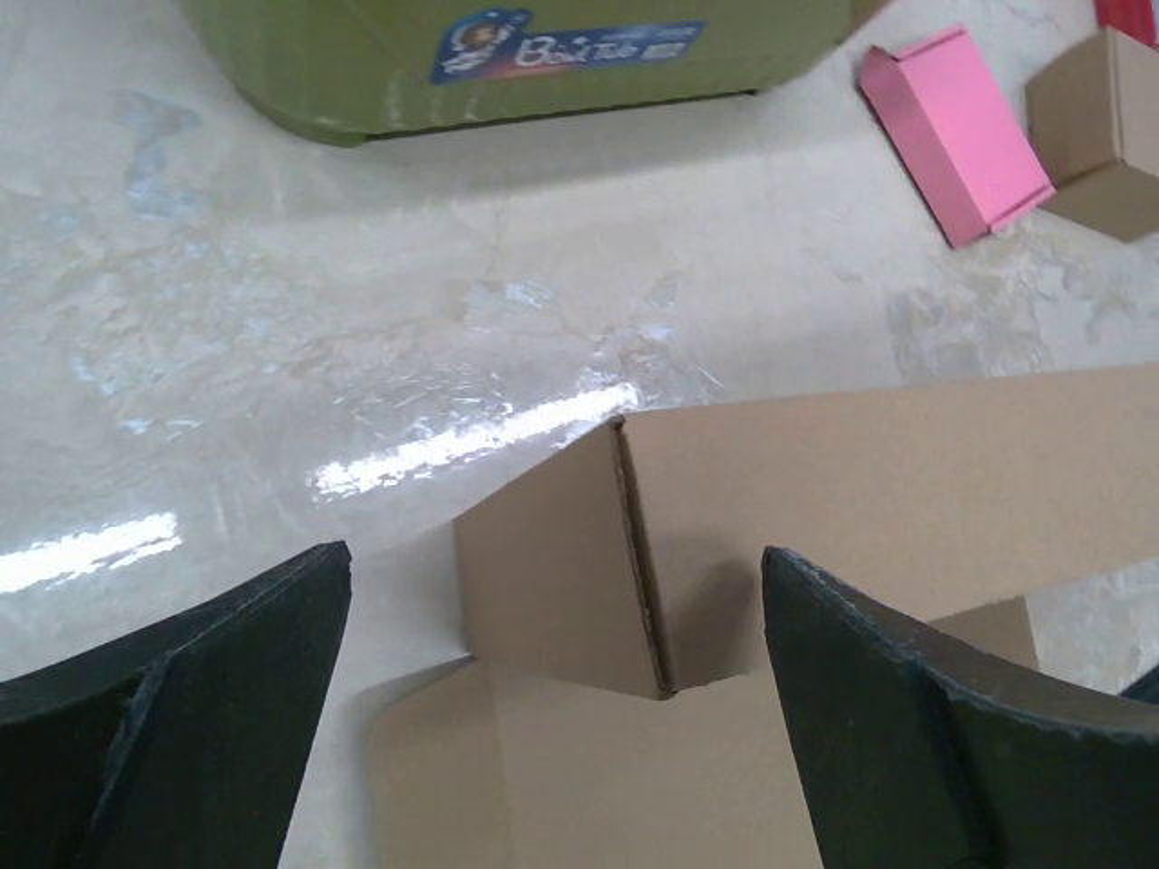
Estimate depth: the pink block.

~17.4 in

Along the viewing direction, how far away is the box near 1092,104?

~18.5 in

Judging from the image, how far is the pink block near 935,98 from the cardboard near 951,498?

~14.6 in

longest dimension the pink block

~5.0 in

